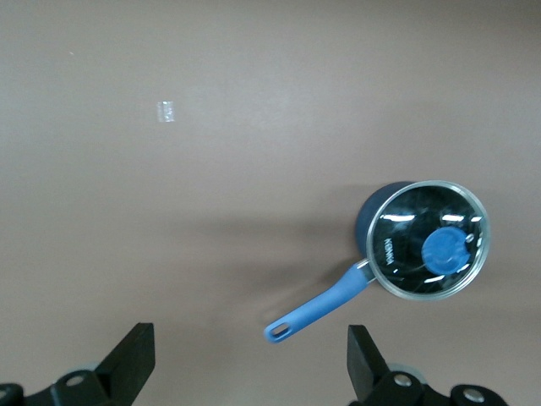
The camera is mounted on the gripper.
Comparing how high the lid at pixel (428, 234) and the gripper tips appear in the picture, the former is higher.
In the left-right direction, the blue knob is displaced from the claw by 0.225 meters to the right.
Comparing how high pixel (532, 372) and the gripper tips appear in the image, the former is lower.
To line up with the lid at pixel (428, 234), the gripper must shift right.
